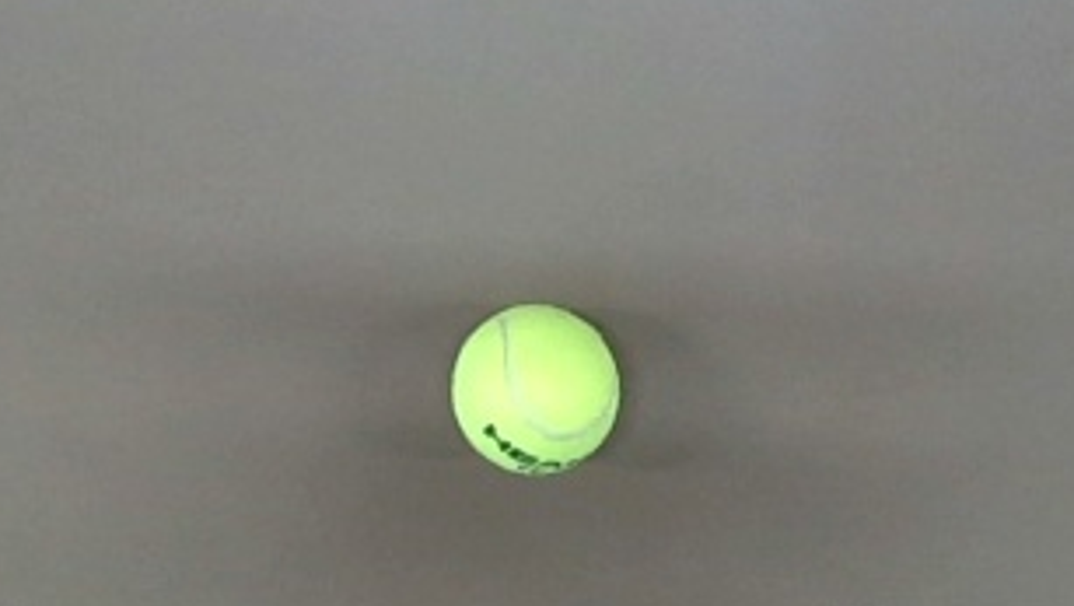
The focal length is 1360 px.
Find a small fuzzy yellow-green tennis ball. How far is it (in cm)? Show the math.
Pixel: (537, 390)
Edges: (449, 390), (620, 390)
Size in the image = 620 - 449 = 171 px
True size: about 6.6 cm
Depth = focal length * true size / size in the image = 1360 * 6.6 / 171 = 52.5 cm
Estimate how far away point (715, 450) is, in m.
0.572
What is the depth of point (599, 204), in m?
0.563
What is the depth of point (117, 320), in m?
0.585
